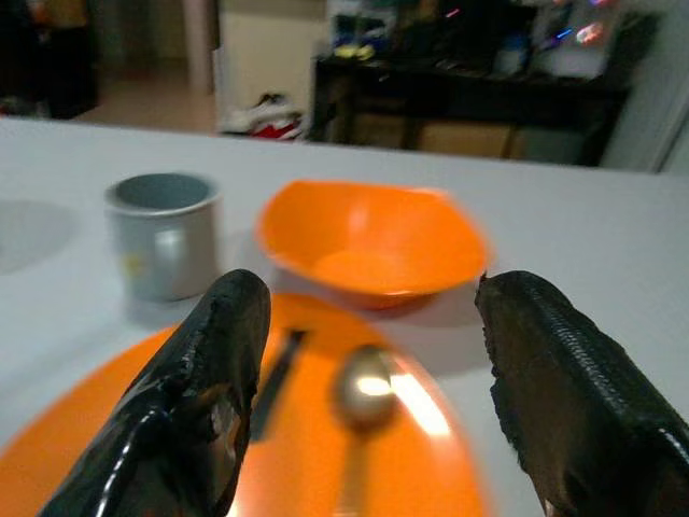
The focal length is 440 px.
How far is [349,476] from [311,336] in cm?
9.3

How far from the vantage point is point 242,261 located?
0.381 meters

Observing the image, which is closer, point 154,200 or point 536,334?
point 536,334

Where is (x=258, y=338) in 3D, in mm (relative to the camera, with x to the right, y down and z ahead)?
(-18, 18, 93)

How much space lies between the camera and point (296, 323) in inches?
11.49

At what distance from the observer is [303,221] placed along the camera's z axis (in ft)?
1.263

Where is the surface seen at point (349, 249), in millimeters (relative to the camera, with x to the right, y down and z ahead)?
(5, -4, 402)

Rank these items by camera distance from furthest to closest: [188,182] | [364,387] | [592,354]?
[188,182] > [364,387] > [592,354]

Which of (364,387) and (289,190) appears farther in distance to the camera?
(289,190)

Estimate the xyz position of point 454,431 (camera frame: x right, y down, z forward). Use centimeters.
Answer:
(5.7, 9.2, 22.8)

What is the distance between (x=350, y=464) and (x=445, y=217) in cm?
23.3

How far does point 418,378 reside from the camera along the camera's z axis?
25.7 cm

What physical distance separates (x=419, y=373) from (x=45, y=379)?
0.219m

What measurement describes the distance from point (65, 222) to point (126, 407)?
436mm

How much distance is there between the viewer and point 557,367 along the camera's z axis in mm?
68

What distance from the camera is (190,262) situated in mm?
311

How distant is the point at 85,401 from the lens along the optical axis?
229 mm

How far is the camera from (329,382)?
260 mm

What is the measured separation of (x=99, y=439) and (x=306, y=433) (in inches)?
7.44

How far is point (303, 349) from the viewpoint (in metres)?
0.277

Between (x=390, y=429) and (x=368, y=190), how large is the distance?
24.0 cm

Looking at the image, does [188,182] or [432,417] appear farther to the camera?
[188,182]

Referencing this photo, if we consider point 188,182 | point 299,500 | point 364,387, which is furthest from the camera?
point 188,182
